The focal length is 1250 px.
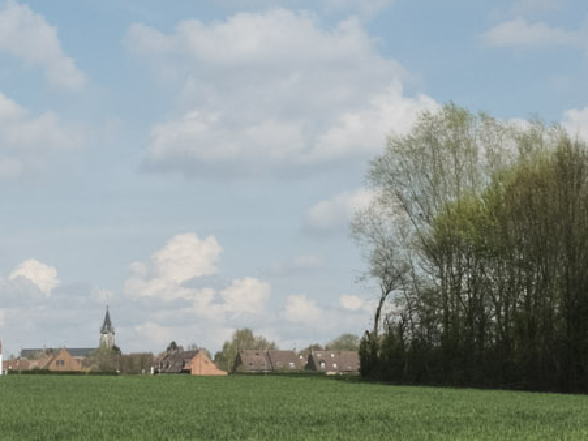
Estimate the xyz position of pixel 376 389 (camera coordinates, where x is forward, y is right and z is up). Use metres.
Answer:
(57.96, 3.67, -7.77)

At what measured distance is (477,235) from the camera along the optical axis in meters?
65.8

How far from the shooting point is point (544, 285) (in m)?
60.9

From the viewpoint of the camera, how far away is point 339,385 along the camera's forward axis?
66584mm

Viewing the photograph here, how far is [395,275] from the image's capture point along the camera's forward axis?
7116 centimetres

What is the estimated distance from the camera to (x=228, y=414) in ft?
102

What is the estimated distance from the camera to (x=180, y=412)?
32.5 m

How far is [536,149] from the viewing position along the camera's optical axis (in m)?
69.3

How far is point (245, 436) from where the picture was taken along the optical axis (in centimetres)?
2280

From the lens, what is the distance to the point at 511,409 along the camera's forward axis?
3359cm
